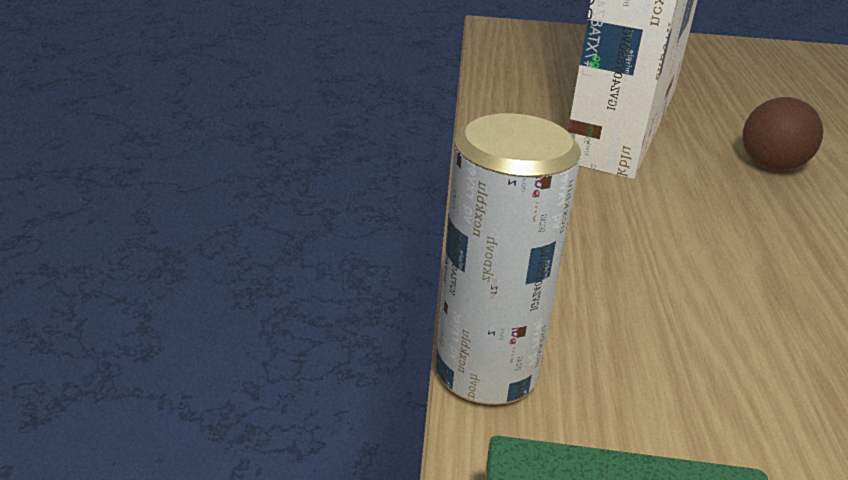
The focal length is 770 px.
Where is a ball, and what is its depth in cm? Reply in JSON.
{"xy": [782, 134], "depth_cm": 56.8}
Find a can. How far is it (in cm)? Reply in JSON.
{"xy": [503, 253], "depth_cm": 32.1}
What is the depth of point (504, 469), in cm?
29.4
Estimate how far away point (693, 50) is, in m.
0.83
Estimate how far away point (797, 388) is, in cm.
39.7
